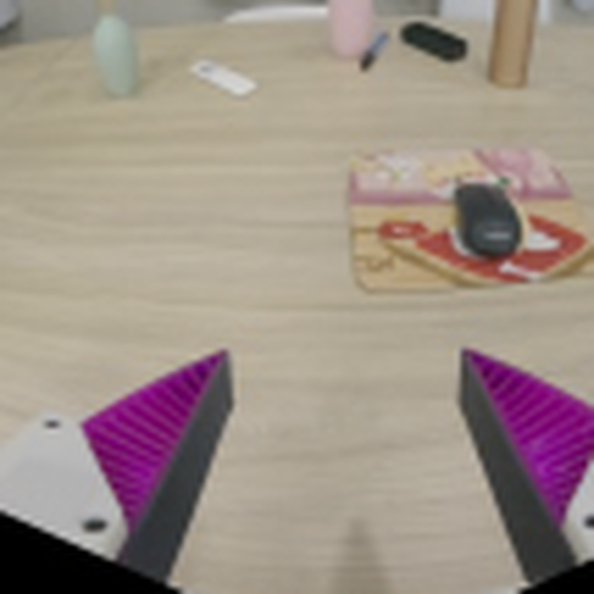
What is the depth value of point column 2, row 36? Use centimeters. 125.2 centimeters, roughly.
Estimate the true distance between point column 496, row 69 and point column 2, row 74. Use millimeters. ~960 millimeters
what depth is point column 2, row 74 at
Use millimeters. It's about 804 millimeters away.
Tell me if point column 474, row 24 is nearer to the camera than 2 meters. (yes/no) yes
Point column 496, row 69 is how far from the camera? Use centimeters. It's about 63.2 centimeters away.
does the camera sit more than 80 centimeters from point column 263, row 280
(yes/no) no
